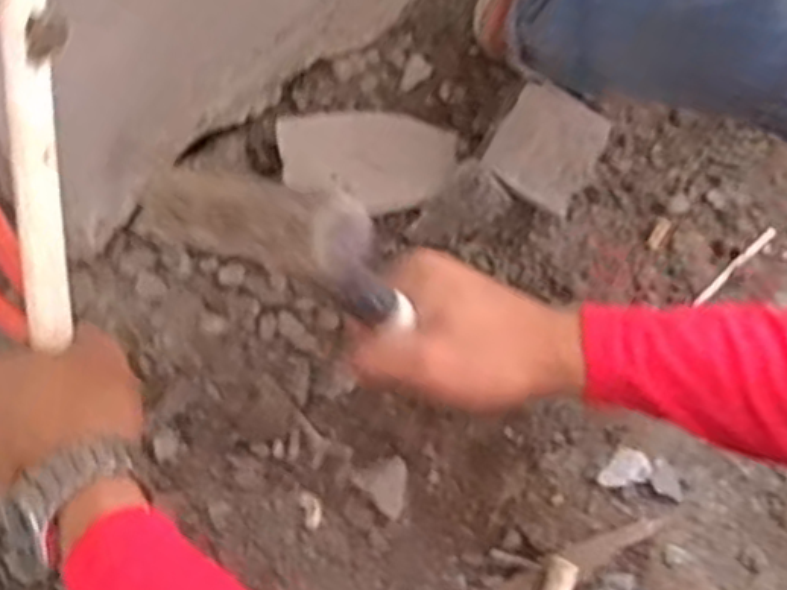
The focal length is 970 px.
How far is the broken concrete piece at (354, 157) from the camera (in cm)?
83.0
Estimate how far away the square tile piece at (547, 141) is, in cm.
82.2
